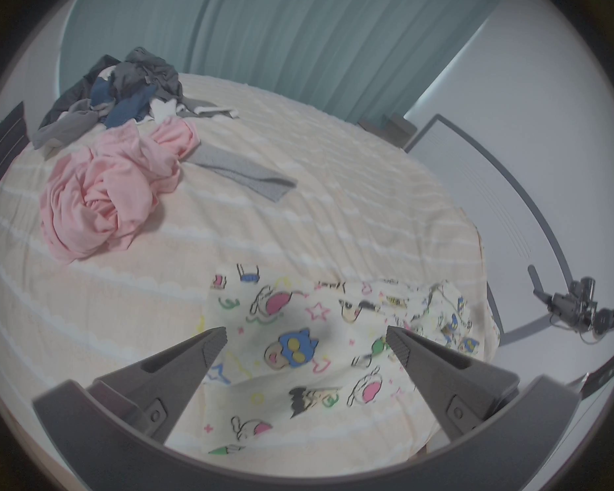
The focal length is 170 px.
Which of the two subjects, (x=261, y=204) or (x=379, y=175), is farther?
(x=379, y=175)

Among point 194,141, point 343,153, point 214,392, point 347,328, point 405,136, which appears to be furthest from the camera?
point 405,136

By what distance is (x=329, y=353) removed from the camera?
0.168m

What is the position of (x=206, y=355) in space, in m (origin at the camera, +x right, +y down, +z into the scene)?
(-0.050, 0.056, 0.068)

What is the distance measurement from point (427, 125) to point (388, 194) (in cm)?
116.4

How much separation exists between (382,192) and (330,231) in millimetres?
334

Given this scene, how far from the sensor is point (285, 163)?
356mm

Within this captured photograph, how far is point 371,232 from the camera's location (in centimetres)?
36.3

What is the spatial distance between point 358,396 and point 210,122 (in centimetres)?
62.9

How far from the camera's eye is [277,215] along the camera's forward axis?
0.893 feet

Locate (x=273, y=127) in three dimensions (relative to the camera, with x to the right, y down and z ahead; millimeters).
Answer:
(-104, -371, 465)

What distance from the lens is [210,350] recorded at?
73 mm

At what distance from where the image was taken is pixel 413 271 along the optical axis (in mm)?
363

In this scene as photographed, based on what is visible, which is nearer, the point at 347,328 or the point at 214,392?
the point at 214,392

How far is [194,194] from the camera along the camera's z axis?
224 mm

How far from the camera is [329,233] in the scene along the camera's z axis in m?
0.297

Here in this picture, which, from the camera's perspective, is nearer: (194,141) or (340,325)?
(340,325)

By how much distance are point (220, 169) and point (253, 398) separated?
33.5cm

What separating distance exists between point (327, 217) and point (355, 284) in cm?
13.9

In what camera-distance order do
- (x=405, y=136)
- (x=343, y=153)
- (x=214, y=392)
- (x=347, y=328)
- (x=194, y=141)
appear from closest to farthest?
(x=214, y=392)
(x=347, y=328)
(x=194, y=141)
(x=343, y=153)
(x=405, y=136)

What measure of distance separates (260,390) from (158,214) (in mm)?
248

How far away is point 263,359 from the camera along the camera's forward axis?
0.487 ft

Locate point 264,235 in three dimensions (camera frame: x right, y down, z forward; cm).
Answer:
(-6.1, -1.5, 24.0)
